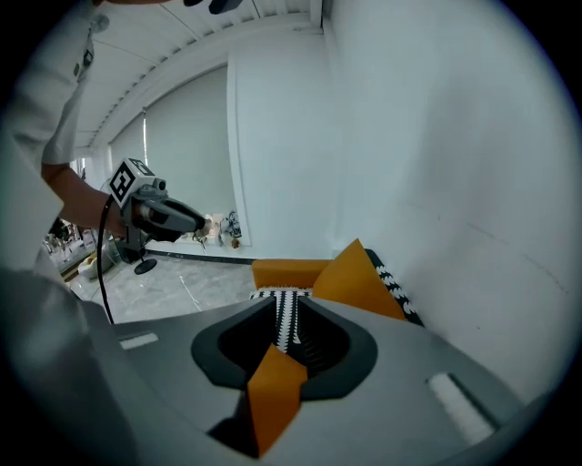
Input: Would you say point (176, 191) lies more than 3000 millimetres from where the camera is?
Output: No
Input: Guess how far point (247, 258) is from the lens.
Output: 164.7 centimetres
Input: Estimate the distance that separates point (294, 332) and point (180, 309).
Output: 123.5 centimetres
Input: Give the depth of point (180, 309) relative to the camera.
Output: 102.4 centimetres
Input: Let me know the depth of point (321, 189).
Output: 122.9 centimetres
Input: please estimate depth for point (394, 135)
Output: 38.7 centimetres
